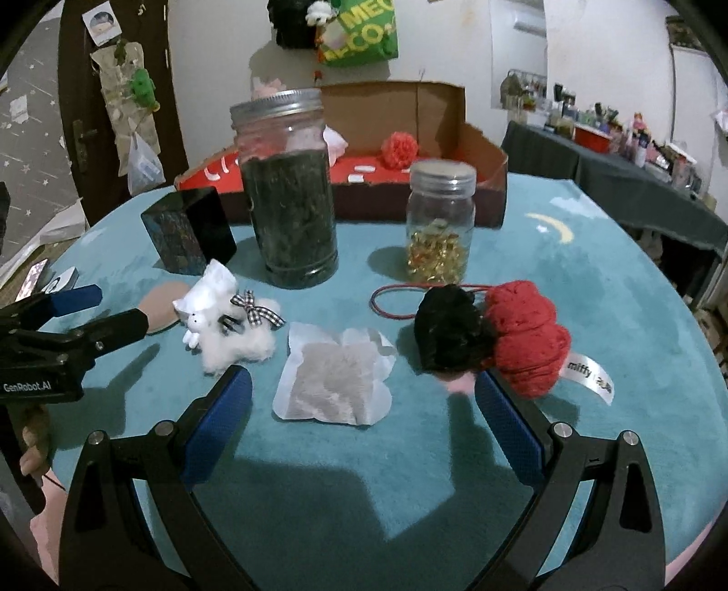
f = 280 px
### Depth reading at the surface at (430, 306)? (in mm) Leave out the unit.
130

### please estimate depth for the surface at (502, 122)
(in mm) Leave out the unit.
1036

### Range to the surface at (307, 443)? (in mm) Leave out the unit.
108

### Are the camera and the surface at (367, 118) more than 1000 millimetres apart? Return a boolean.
False

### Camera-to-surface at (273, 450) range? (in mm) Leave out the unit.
105

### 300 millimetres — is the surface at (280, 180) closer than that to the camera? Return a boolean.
True

